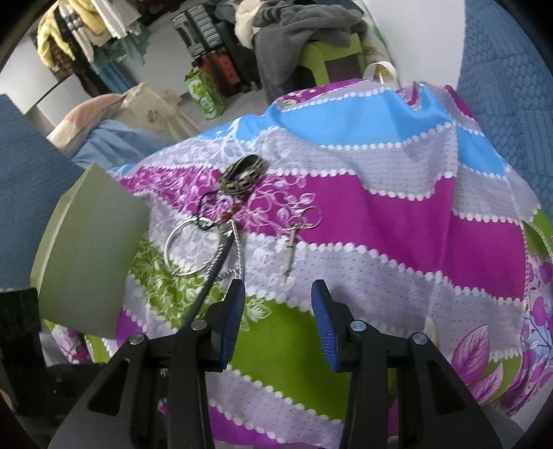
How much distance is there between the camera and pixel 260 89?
1.278m

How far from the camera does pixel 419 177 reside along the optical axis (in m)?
0.145

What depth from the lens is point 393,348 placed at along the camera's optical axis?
0.062m

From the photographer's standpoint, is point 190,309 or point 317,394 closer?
point 317,394

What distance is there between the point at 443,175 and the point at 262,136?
0.183 metres

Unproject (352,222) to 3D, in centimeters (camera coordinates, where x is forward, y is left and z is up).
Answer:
(14.9, -5.7, 0.6)

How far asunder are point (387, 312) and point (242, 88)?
1.663 m

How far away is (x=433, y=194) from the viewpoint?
0.126 metres

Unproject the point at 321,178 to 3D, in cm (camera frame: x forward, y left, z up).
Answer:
(17.7, -4.1, 4.6)

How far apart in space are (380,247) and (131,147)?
2.095ft

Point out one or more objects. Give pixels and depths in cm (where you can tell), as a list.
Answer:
- green chair [325, 55]: 40.6 cm
- pale green box [86, 263]
- ring [294, 242]

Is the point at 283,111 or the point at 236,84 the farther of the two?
the point at 236,84

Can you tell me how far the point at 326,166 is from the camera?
7.03 inches

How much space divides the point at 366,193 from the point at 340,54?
530 mm

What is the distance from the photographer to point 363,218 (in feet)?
0.478

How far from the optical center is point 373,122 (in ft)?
0.575

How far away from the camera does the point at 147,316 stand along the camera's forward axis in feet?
0.523

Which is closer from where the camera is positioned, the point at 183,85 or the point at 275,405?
the point at 275,405
